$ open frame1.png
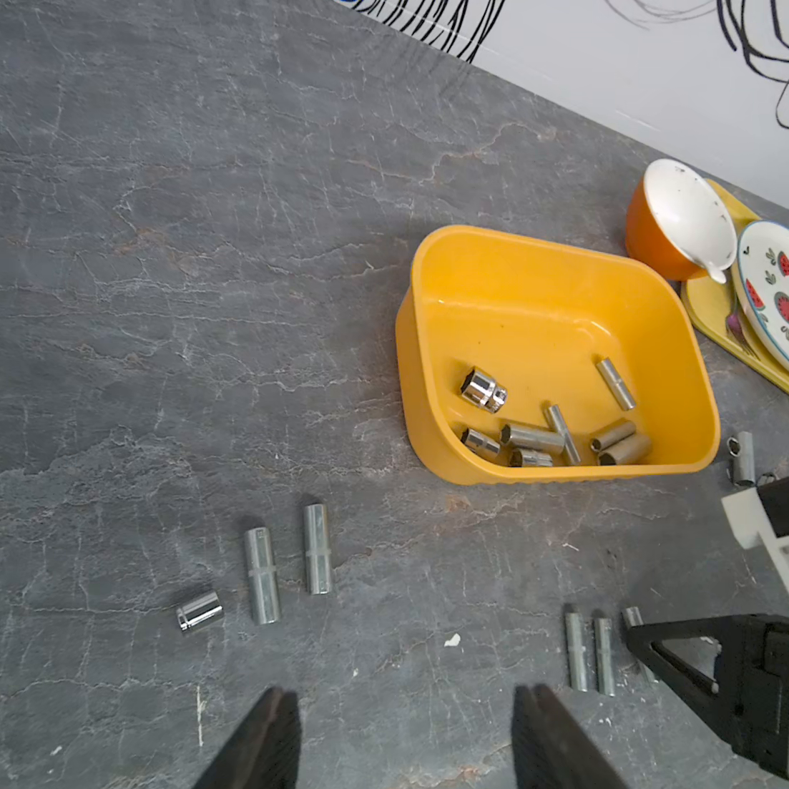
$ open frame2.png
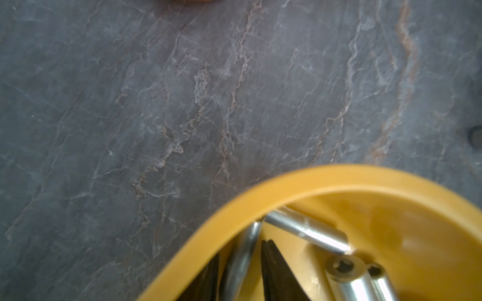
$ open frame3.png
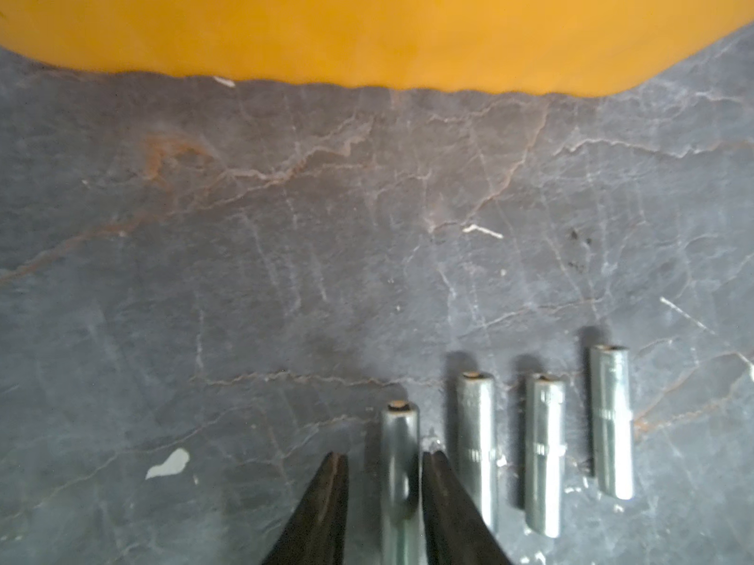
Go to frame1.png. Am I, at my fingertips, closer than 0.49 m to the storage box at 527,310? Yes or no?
yes
